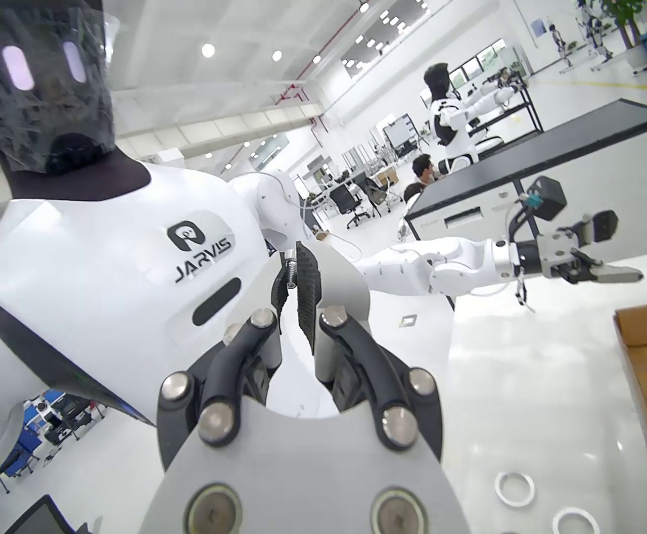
How much distance separates the camera from the point at (501, 237), in millimetres? 712 mm
Between the point at (501, 237) and the point at (486, 3), what's the distance, in millimetres? 5132 mm
Give the depth of the point at (488, 307) relative to the camera. Report lengths in millimetres. 574 mm
What distance separates the point at (537, 221) from the point at (488, 307), in millimetres? 313 mm
In this picture, how far from the camera is the point at (297, 170), in millimetres? 6023 mm
I'm wondering how far the point at (109, 316) is from the point at (348, 155). Report lengths in millimetres. 5821 mm
Between the point at (109, 316) and the point at (348, 155), which is nearer the lens? the point at (109, 316)
